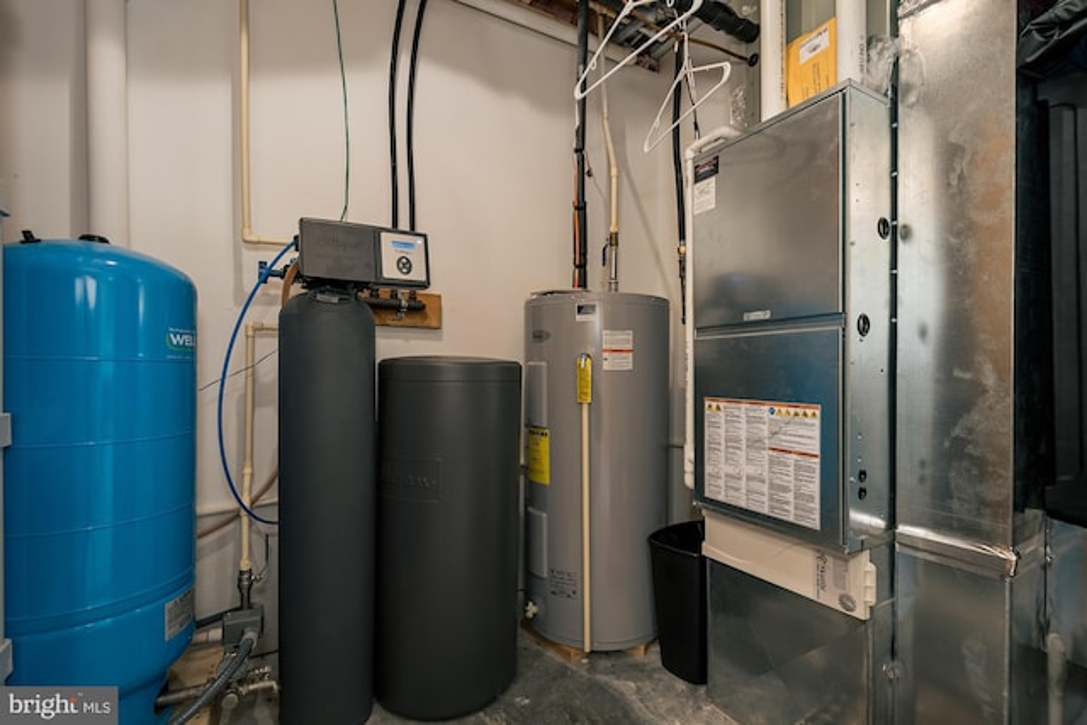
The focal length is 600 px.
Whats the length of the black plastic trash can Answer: Approx. 1.6 feet
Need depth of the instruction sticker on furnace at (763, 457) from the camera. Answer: Approx. 5.1 feet
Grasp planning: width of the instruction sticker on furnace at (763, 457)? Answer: Approx. 1.2 feet
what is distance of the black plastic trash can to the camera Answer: Approx. 6.2 feet
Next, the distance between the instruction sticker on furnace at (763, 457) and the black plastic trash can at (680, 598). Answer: Approx. 2.1 feet
